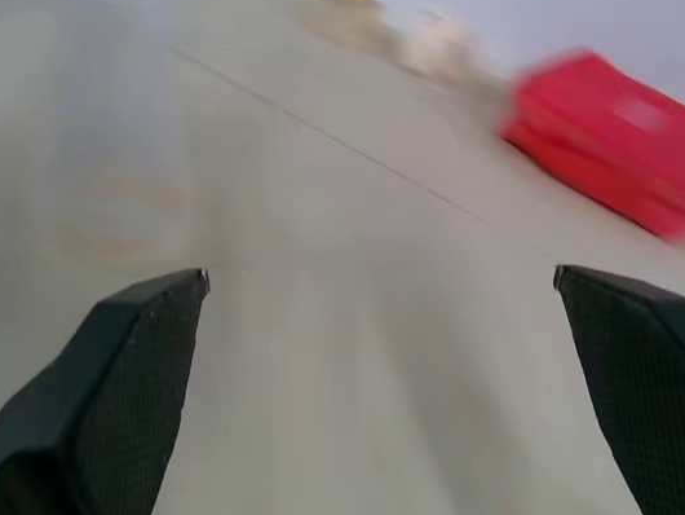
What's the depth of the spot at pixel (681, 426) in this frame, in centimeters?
6.4 cm.

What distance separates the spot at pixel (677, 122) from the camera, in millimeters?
557 mm.

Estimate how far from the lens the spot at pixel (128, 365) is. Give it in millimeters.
67 mm.

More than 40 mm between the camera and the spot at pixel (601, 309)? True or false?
True.

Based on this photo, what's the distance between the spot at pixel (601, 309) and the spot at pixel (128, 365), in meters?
0.074 m.

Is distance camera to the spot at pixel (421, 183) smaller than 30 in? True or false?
True.

